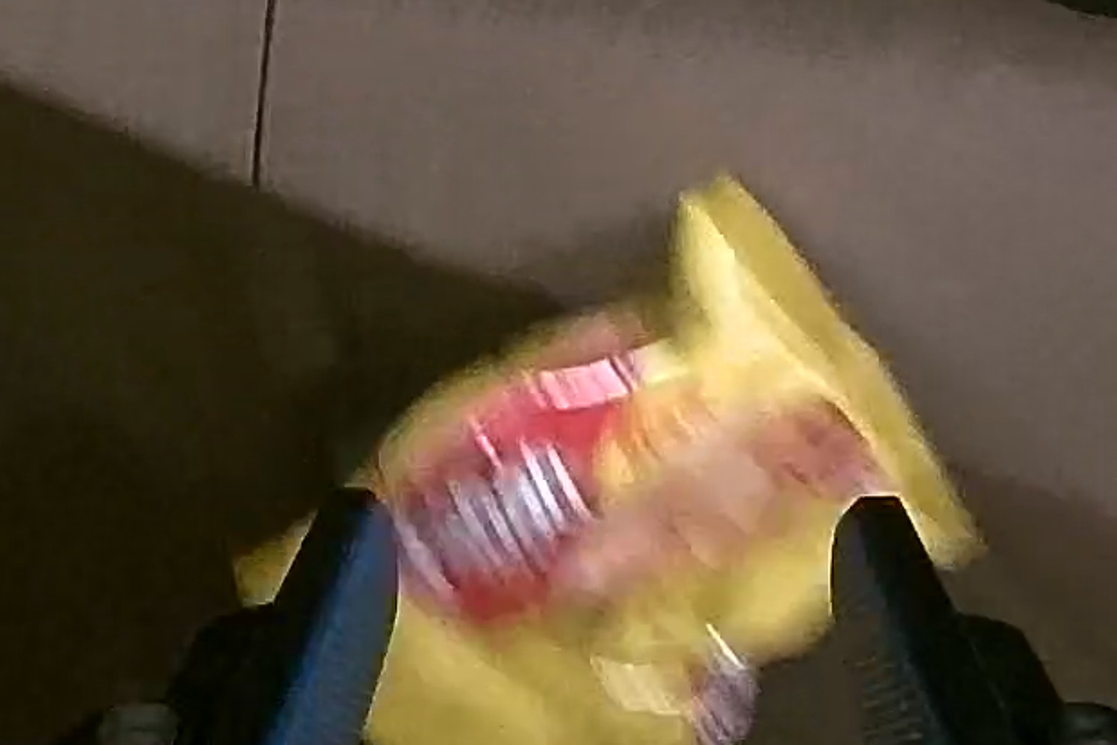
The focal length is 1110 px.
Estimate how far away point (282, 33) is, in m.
0.203
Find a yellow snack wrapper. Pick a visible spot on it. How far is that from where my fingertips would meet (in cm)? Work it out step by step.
Where the fingertips would meet: pixel (605, 511), depth ≈ 13.1 cm
Yellow snack wrapper: pixel (619, 502), depth ≈ 16.7 cm
Forward = object depth − fingertip depth = 16.7 − 13.1 = 3.6 cm
Right of the fingertips ≈ 0.2 cm
Down from the fingertips ≈ 0.8 cm
Distance = √(forward² + right² + down²) = √(3.6² + 0.2² + 0.8²) = 3.7 cm
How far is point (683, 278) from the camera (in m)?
0.201
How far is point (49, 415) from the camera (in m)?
0.163
